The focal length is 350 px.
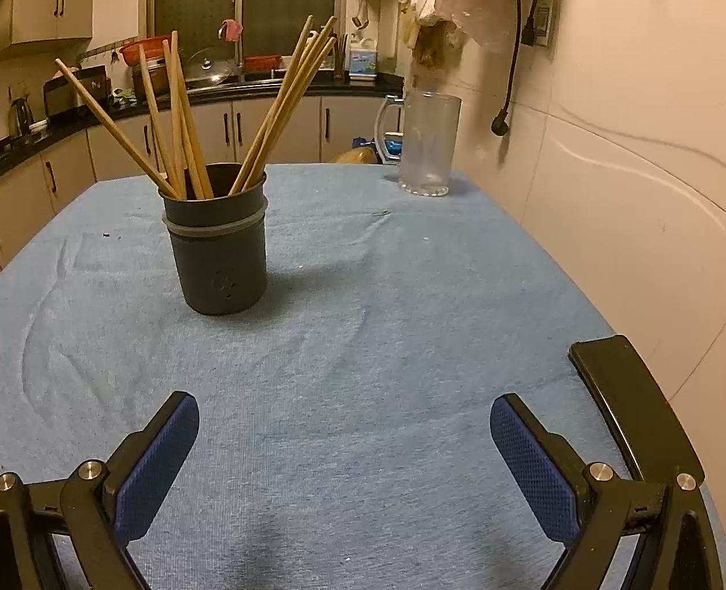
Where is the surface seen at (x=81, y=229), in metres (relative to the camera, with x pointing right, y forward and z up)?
(-0.382, 0.363, 0.090)

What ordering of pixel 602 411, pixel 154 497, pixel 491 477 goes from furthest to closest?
pixel 602 411
pixel 491 477
pixel 154 497

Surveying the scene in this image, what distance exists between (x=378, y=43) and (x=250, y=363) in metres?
1.789

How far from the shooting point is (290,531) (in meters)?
0.143

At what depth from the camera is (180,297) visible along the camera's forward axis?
0.275 meters

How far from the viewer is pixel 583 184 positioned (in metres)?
0.452

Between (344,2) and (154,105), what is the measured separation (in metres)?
1.807

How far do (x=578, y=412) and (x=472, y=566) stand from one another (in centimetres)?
13.5

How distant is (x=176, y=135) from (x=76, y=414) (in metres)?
0.220

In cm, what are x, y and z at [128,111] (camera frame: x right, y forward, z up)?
(-97.3, 109.2, 77.6)

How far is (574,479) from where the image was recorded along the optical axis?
6.3 cm

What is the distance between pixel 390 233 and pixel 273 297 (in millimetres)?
164

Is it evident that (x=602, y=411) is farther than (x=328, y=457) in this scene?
Yes

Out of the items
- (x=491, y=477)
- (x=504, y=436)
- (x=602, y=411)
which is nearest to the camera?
(x=504, y=436)

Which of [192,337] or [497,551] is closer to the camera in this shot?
[497,551]

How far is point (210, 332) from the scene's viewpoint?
0.247 m

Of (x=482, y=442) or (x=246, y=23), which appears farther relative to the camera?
(x=246, y=23)

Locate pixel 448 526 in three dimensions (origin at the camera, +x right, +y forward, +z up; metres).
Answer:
(0.045, 0.149, -0.119)

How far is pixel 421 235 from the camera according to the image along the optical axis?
392mm

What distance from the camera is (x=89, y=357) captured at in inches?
8.22

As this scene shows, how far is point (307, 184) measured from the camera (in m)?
0.495

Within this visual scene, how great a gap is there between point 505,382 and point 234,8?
211.2 centimetres

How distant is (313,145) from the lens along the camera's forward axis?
4.501 ft
